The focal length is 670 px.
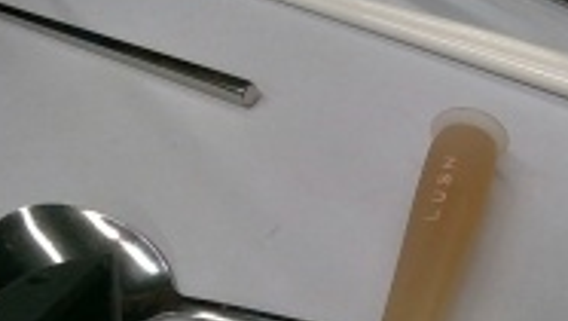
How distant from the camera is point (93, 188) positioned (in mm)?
213

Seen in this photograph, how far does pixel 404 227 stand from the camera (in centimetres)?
17.1

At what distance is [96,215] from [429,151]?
0.301 feet

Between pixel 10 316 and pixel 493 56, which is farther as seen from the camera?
pixel 493 56

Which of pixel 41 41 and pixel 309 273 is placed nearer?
pixel 309 273

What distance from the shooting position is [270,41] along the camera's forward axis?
0.25 metres

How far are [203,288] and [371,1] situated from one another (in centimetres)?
12.5

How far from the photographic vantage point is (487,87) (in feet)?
0.66

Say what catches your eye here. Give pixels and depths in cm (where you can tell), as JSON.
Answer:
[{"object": "amber plastic spoon", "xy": [444, 221], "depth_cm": 15.8}, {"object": "metal spoon", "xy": [71, 255]}]

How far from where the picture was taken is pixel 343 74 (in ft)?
0.73

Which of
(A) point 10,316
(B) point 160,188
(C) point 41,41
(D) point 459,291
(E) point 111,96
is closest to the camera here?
(A) point 10,316

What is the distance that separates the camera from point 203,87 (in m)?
0.23

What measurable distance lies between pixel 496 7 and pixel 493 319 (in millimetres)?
124

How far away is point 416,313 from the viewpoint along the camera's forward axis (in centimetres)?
14.4

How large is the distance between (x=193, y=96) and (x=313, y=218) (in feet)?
0.25

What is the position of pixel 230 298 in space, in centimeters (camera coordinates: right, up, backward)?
(-1.3, -3.5, -16.9)

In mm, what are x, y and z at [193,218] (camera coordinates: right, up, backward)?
(-25, -17, -193)

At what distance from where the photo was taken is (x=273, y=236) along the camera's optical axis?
0.18 m
